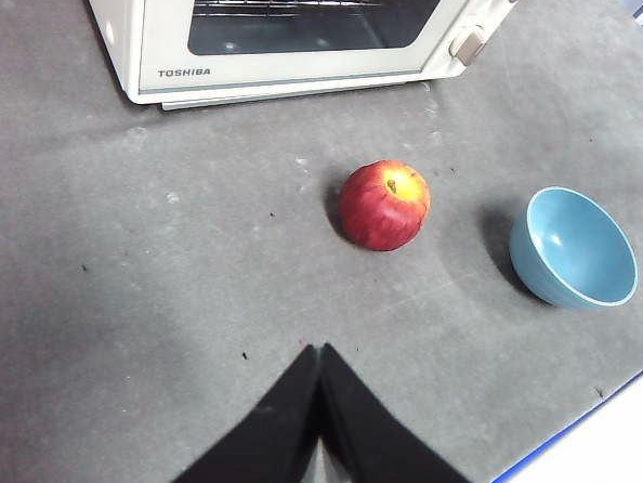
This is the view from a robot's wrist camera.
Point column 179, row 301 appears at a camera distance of 13.8 inches.
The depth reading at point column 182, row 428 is 12.3 inches.
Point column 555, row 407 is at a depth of 16.5 inches.
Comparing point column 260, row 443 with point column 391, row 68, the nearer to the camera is point column 260, row 443.
